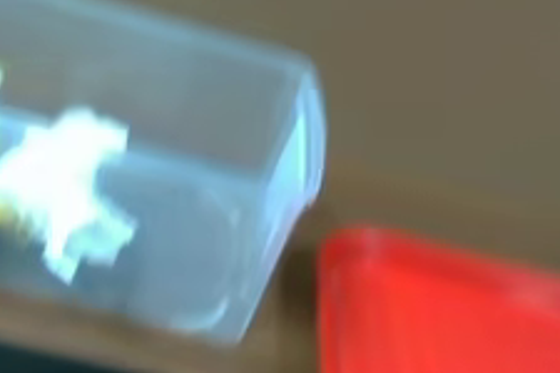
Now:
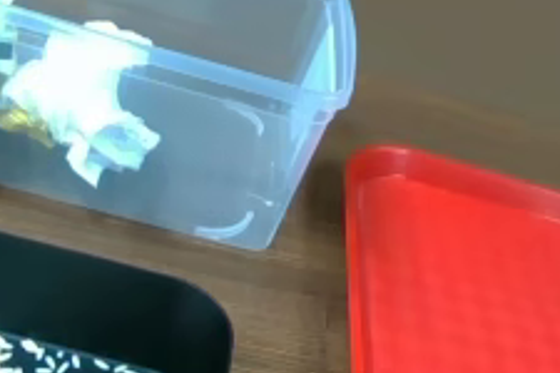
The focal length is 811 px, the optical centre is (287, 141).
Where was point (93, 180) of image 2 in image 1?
[67, 277]
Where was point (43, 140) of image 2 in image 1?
[18, 239]
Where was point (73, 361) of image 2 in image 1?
out of view
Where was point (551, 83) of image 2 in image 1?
[519, 164]
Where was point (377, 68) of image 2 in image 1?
[349, 152]
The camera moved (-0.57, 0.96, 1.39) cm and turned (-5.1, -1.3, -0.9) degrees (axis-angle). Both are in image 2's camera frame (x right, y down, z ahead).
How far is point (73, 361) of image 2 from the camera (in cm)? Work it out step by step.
Match in image 1: out of view, so can't triangulate
Depth by eye ~ 30.9 cm
